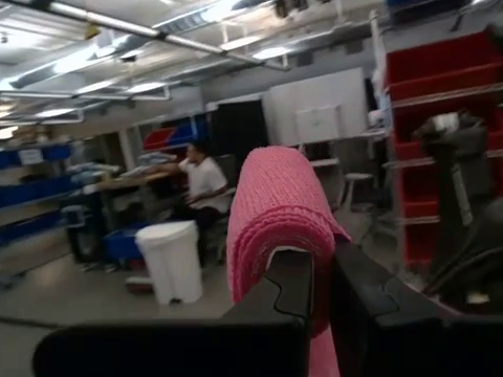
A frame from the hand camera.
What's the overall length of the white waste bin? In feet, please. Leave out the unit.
2.0
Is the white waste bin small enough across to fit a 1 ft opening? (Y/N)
N
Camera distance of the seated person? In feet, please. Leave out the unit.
9.8
